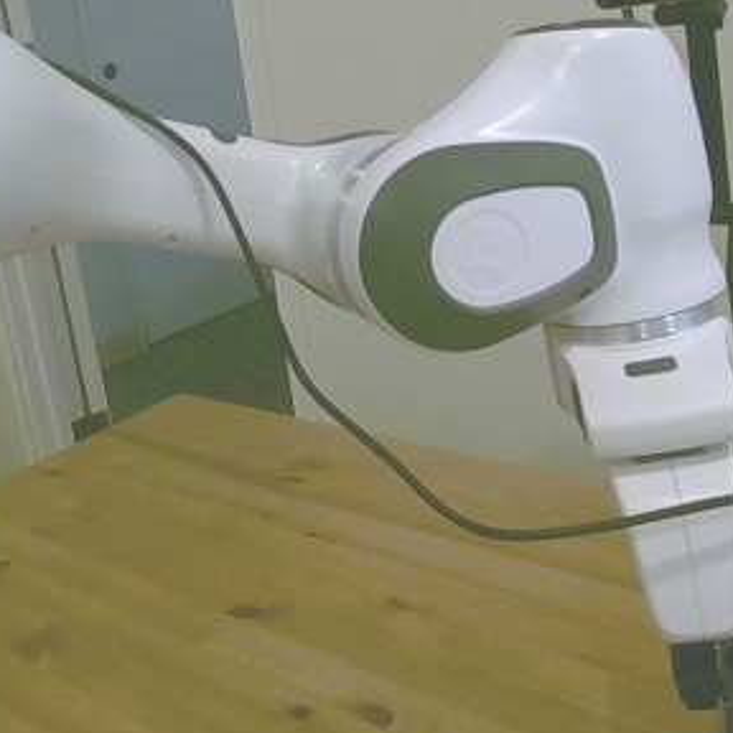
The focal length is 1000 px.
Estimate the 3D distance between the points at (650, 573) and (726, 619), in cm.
3.4
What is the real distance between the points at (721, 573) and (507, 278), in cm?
14.4
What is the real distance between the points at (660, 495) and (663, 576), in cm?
3.3
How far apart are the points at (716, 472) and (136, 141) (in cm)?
29.1
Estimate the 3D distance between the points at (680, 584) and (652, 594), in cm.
1.2
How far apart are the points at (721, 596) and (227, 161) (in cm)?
29.2
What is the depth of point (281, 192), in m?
0.505
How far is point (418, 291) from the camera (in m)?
0.399
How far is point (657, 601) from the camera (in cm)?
40.4
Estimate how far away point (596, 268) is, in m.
0.411
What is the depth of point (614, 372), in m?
0.431
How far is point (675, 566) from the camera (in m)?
0.400
